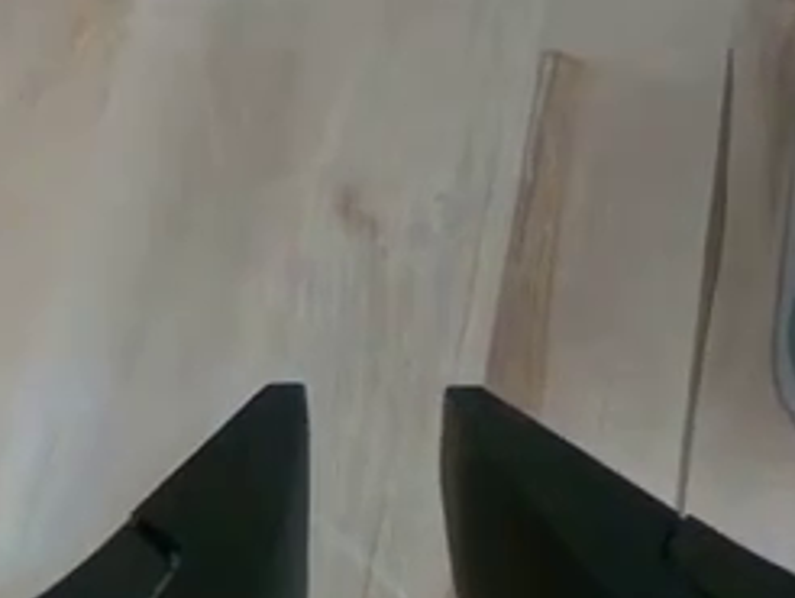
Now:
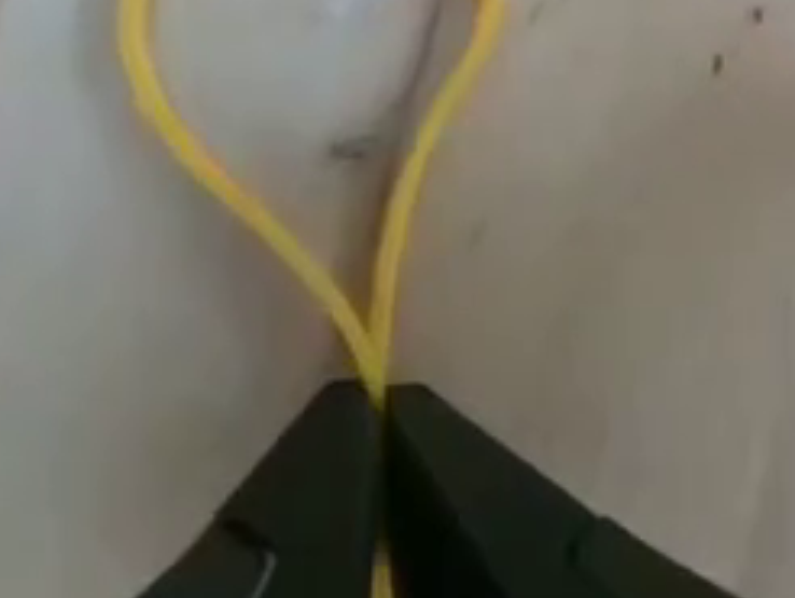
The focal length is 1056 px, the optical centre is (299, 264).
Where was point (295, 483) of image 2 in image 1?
on the gripper
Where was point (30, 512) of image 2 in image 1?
out of view
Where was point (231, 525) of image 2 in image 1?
on the gripper
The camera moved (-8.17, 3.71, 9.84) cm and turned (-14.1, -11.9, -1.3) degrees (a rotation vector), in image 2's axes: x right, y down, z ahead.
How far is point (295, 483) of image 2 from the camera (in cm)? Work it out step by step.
Match in image 1: it moves with the camera, so can't triangulate
Depth ≈ 8.0 cm
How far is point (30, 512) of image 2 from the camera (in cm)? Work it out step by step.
Match in image 1: out of view, so can't triangulate
Depth ≈ 10.8 cm
